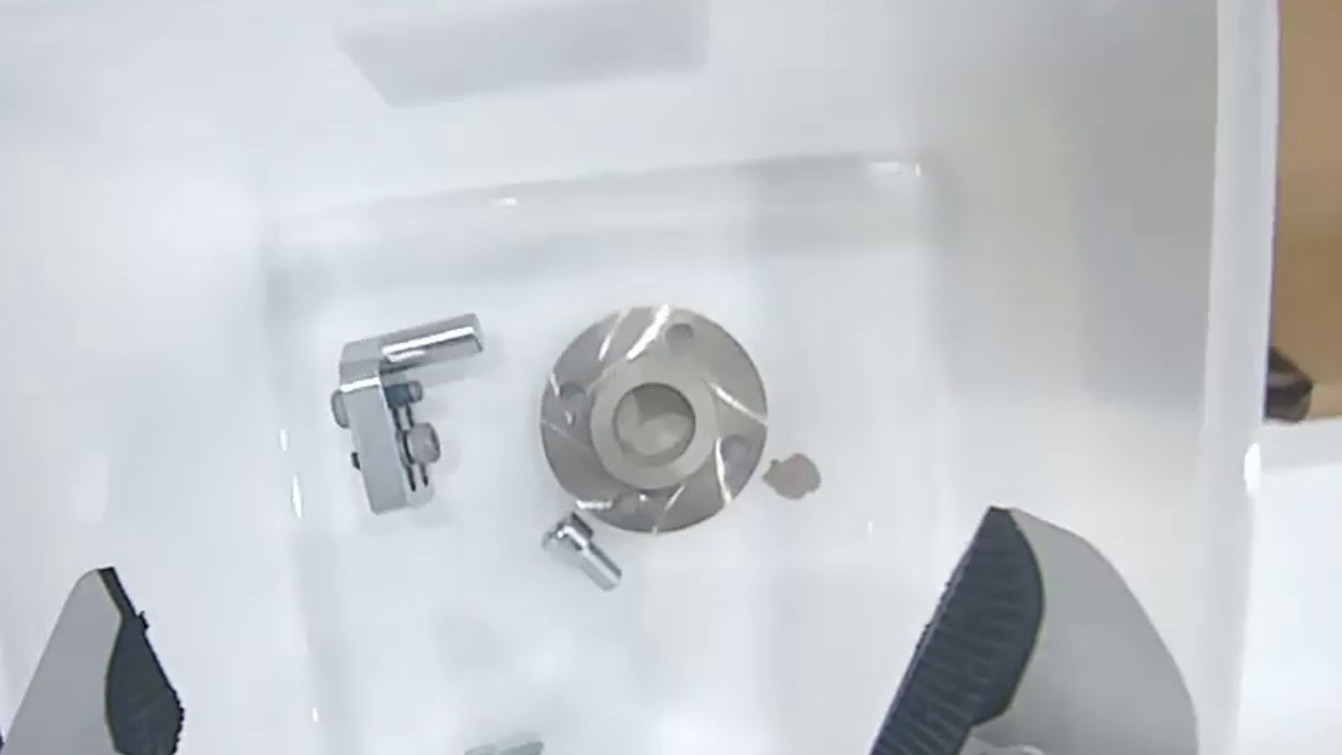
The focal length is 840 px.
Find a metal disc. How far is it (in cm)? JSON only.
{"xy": [652, 406], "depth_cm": 20.6}
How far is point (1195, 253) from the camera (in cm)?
11.5
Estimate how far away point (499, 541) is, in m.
0.225
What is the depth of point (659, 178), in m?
0.206
